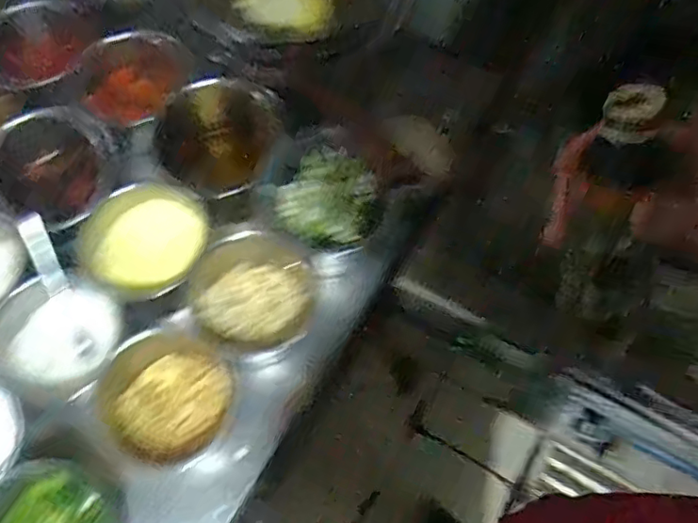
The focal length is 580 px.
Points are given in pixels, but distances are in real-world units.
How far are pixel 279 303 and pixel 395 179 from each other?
0.21 metres

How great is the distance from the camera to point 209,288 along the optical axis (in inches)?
28.70

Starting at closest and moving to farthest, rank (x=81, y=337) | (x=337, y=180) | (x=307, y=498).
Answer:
(x=81, y=337) < (x=337, y=180) < (x=307, y=498)

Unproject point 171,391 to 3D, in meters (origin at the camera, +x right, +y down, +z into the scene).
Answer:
(-0.212, 0.156, 0.671)

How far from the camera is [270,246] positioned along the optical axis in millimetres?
737

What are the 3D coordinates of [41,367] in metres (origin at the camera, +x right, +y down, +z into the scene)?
(-0.370, 0.127, 0.666)

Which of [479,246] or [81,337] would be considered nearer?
[81,337]

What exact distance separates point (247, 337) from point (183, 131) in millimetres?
310

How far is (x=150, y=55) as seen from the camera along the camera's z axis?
2.695 feet

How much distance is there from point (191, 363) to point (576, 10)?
53.4 cm

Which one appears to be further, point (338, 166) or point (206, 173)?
point (206, 173)

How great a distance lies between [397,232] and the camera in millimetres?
746

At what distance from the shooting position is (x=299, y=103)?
755 mm

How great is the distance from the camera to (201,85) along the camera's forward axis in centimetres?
76.9

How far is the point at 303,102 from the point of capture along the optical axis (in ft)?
2.48

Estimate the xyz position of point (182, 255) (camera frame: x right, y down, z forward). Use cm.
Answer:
(-21.1, -0.8, 72.3)

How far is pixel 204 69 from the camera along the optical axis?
2.488ft

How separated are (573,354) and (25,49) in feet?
2.85

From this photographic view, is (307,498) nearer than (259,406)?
No

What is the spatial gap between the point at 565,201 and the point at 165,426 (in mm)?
524

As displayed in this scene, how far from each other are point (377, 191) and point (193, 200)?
23.0 centimetres

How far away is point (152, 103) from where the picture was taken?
2.841 feet

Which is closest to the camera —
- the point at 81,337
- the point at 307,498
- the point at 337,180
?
the point at 81,337
